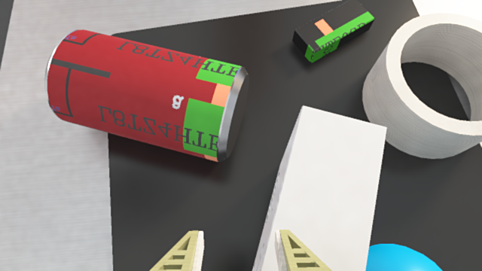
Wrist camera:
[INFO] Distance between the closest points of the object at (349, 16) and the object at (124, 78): 0.065 metres
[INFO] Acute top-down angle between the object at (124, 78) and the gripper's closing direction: 16°
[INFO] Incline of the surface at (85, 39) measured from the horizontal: 24°
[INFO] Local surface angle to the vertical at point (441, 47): 0°
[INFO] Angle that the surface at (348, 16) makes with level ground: 0°
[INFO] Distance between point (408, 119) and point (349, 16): 0.108 metres
